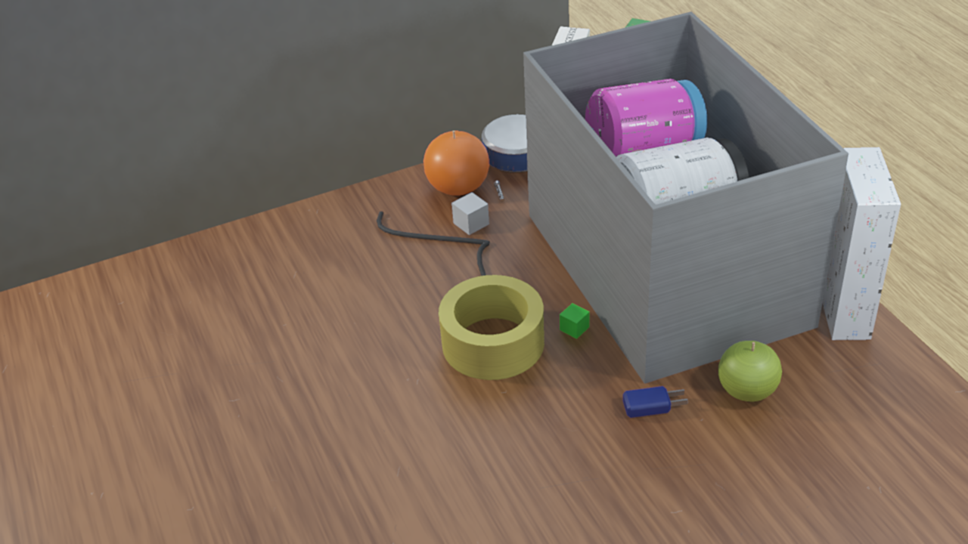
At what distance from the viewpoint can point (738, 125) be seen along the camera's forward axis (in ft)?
4.148

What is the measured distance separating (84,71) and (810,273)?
0.931 meters

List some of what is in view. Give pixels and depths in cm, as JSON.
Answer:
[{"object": "charger", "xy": [650, 401], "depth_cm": 114.4}]

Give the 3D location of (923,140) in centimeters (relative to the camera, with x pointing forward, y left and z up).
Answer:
(261.4, -96.9, 29.1)

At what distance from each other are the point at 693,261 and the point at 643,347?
0.357 ft

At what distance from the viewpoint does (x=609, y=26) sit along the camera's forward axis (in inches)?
120.80

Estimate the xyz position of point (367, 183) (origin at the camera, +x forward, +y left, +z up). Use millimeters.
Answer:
(1468, 144, 110)

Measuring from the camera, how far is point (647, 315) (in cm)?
112.4

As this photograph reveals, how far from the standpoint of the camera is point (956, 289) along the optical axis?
7.353 ft

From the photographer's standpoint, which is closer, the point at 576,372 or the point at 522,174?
the point at 576,372

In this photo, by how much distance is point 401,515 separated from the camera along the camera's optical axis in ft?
3.529

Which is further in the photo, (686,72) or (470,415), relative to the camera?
(686,72)

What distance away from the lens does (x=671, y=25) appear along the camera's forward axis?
1301 mm

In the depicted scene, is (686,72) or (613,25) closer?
(686,72)

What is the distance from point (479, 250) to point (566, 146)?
0.195 metres

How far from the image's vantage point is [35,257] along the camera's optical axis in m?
1.633

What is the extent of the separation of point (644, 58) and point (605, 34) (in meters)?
0.064

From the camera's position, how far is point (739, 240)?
1.107 m
